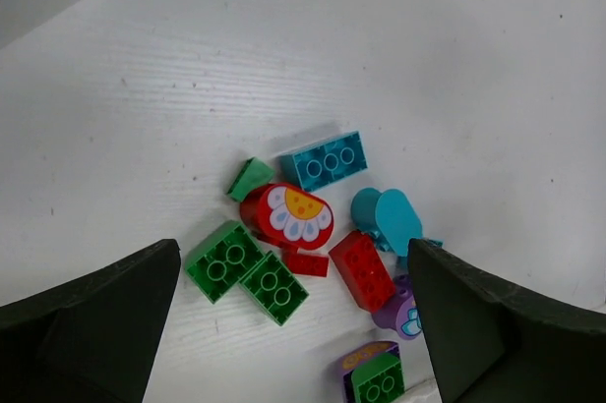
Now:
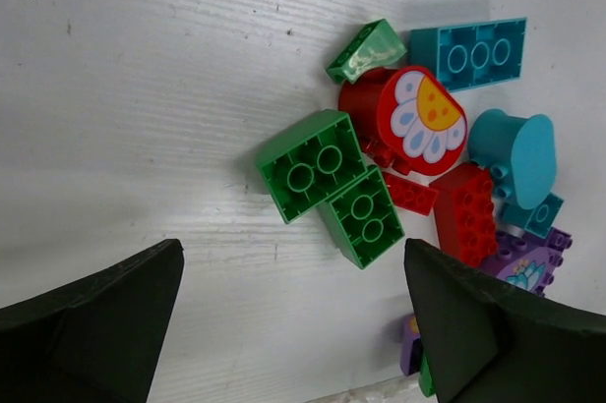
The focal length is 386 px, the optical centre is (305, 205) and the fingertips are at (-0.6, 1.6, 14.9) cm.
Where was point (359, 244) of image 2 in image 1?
[276, 308]
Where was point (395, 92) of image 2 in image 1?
[268, 203]
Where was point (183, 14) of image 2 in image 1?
[123, 184]
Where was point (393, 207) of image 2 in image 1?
[293, 277]
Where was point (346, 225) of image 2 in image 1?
[261, 296]
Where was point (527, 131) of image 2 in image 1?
[383, 202]
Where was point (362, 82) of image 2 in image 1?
[248, 199]
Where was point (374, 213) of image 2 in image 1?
[280, 284]
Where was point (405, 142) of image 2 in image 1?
[285, 232]
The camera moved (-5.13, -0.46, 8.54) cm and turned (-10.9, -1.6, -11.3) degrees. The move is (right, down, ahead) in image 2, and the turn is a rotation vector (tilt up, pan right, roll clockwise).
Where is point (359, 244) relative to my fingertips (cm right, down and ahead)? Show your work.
Match in image 1: (276, 308)
Lens distortion: small
Without the rotation = (276, 308) rotated by (10.9, 1.6, 11.3) degrees = (276, 226)
Shift in x = 276 - 359 = -83 px
Pixels from centre = 276 - 305 = -29 px
Depth = (focal length * move right - pixels from centre * move ahead) / shift = (386 * (-5.13) - (-29) * 8.54) / (-83) = (-1980.18 - (-247.66)) / (-83) = -1732.52 / (-83) = 20.9 cm
Right of the camera = (x - centre x) * depth / focal length = (359 - 305) * 20.9 / 386 = 2.9 cm
Down from the camera = (y - centre y) * depth / focal length = (244 - 205) * 20.9 / 386 = 2.1 cm
Offset = (right, down, depth) - fingertips = (2.9, 2.1, 20.9) - (-0.6, 1.6, 14.9) = (3.5, 0.5, 6.0) cm
Between the fingers? no
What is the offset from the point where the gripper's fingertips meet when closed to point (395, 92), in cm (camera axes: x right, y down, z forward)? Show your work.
Match in image 1: (268, 203)
Lens distortion: small
Without the rotation = (268, 203) rotated by (10.9, 1.6, 11.3) degrees = (287, 123)
Shift in x = 287 - 395 = -108 px
Pixels from centre = 287 - 305 = -18 px
Depth = (focal length * move right - pixels from centre * move ahead) / shift = (386 * (-5.13) - (-18) * 8.54) / (-108) = (-1980.18 - (-153.72)) / (-108) = -1826.46 / (-108) = 16.9 cm
Right of the camera = (x - centre x) * depth / focal length = (395 - 305) * 16.9 / 386 = 3.9 cm
Down from the camera = (y - centre y) * depth / focal length = (92 - 205) * 16.9 / 386 = -4.9 cm
Offset = (right, down, depth) - fingertips = (3.9, -4.9, 16.9) - (-0.6, 1.6, 14.9) = (4.5, -6.5, 2.0) cm
Between the fingers? no
